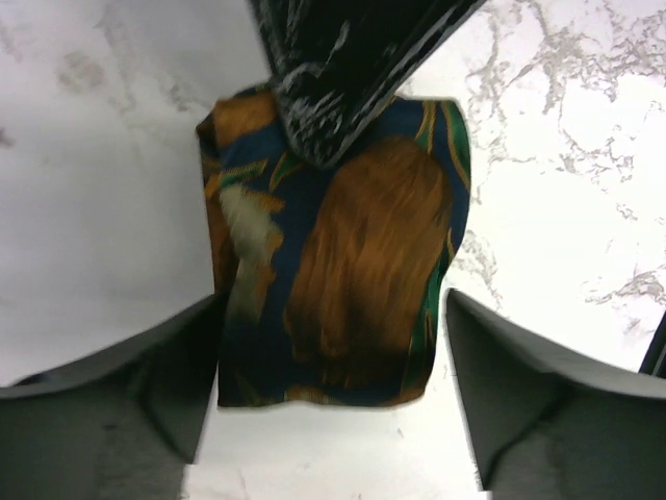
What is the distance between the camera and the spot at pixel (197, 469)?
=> About 16.7 centimetres.
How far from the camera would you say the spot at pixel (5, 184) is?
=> About 13.1 centimetres.
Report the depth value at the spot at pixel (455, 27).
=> About 7.6 centimetres.
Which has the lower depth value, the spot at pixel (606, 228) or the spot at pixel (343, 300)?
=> The spot at pixel (343, 300).
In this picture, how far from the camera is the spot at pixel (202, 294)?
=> About 15.3 centimetres.
